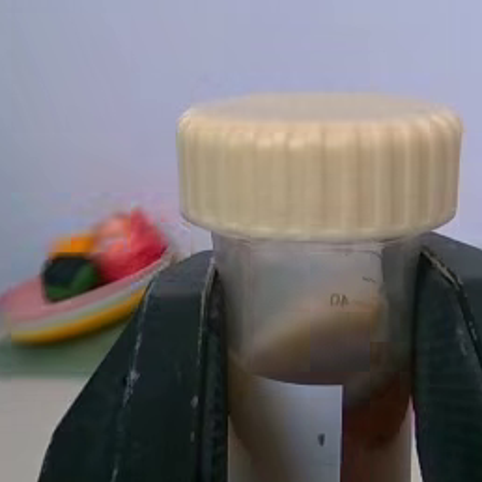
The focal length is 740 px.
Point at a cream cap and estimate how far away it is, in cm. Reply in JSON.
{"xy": [290, 167], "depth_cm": 7.4}
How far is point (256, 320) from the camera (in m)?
0.085
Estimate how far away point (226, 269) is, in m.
0.087
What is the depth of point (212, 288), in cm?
8.6
